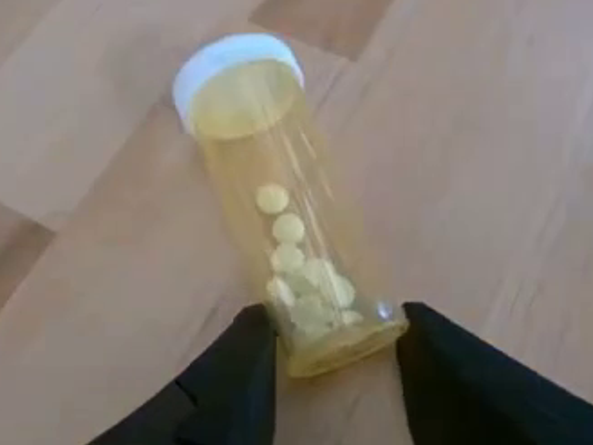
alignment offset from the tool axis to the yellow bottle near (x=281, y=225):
Left 12 millimeters / up 13 millimeters
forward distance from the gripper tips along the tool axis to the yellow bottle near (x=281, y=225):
19 millimeters
